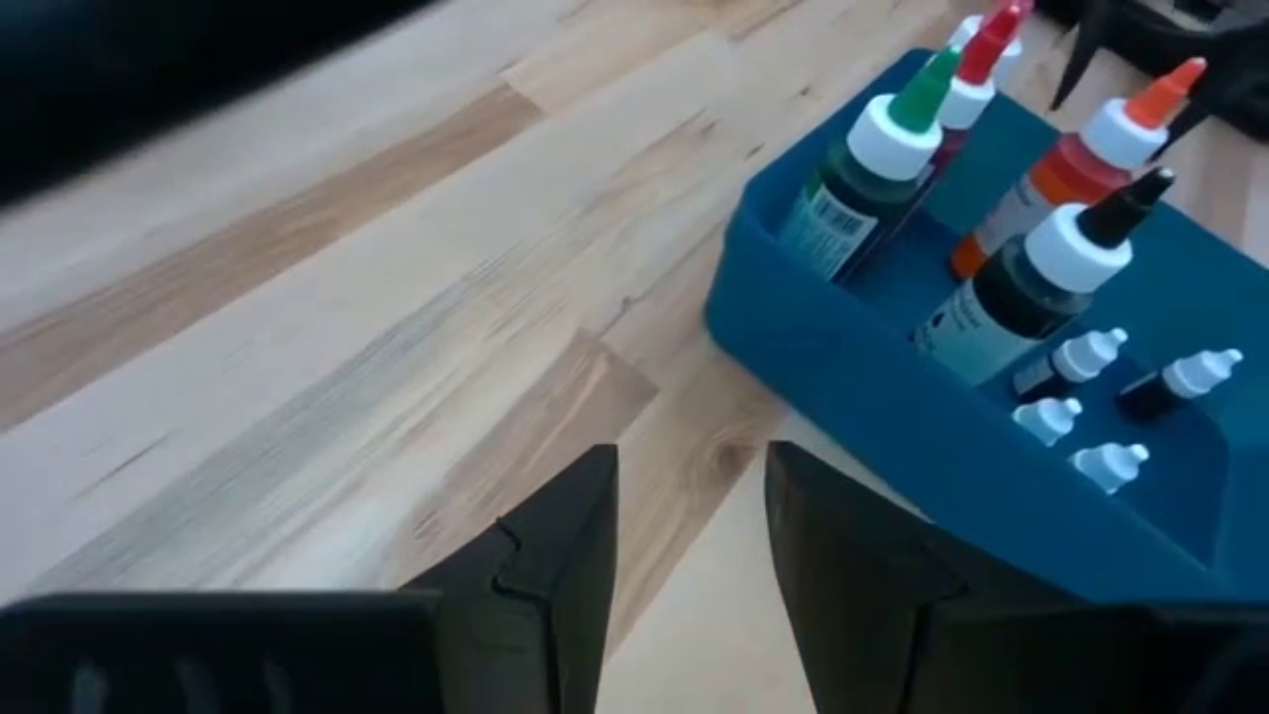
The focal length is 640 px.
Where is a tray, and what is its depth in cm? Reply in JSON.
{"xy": [1160, 542], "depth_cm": 19.9}
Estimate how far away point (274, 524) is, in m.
0.192
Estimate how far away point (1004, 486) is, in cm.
22.3
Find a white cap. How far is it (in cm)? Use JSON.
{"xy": [893, 149], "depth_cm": 21.5}
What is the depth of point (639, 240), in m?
0.292
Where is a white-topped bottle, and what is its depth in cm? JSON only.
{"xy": [1051, 377], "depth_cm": 28.2}
